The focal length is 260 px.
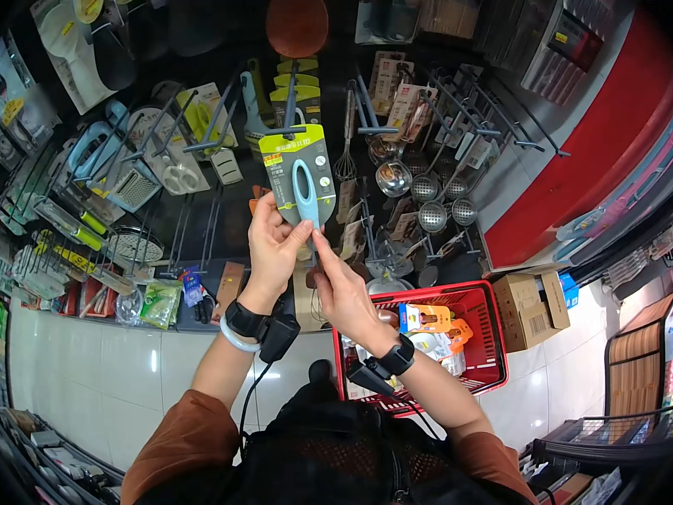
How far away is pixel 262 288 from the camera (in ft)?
0.97

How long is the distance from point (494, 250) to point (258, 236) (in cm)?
59.1

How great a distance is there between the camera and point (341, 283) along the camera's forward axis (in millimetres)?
313

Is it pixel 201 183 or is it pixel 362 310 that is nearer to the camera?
pixel 362 310

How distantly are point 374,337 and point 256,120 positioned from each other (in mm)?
417

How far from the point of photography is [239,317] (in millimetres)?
296

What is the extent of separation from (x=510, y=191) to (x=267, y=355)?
0.61 meters

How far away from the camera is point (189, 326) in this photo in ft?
3.57

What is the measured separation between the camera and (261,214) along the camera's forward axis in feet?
1.00

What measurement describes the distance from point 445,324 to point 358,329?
472mm

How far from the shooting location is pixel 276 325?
0.30 metres

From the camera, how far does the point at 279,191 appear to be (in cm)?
30.8

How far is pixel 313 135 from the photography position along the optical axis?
276 mm

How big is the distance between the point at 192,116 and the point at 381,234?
0.74 m

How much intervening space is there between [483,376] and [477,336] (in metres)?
0.13

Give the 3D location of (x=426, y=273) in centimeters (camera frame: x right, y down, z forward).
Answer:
(30.4, 7.3, 83.6)

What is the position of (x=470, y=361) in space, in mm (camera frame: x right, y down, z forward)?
(434, 355, 704)

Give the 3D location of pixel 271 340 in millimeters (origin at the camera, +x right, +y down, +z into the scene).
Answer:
(-81, 110, 303)

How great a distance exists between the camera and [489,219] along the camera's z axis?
1.957 feet
